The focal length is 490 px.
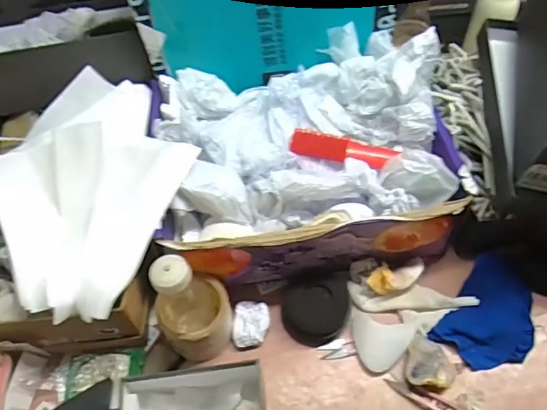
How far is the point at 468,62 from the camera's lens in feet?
2.455

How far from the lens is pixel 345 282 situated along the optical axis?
65.7cm

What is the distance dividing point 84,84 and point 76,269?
0.294 m

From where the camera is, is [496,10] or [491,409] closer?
[491,409]

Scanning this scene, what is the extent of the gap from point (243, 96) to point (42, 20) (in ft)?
1.031

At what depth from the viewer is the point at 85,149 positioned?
1.982 ft

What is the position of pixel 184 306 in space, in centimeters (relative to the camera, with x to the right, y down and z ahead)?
(-10.9, 12.5, 59.9)

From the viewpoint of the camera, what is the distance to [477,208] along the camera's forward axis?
2.210 ft

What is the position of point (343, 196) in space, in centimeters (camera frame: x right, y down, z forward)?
(9.3, -1.2, 64.5)

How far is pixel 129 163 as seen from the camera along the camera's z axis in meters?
0.641

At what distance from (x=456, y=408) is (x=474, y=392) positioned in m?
0.030

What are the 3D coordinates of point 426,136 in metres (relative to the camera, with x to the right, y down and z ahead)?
(0.208, -0.093, 0.655)

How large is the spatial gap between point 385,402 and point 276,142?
371 millimetres

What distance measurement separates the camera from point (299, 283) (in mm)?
657

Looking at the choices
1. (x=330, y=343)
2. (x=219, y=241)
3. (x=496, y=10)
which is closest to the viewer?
(x=219, y=241)

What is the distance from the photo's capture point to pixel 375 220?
59.6 cm

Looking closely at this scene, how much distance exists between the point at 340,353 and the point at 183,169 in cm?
31.5

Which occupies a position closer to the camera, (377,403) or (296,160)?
(377,403)

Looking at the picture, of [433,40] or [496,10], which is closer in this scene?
[433,40]

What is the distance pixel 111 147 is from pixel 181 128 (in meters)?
0.097

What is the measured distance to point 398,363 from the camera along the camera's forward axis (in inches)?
24.35

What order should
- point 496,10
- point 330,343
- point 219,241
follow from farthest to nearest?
point 496,10 > point 330,343 > point 219,241

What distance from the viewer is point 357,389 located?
60.5 centimetres
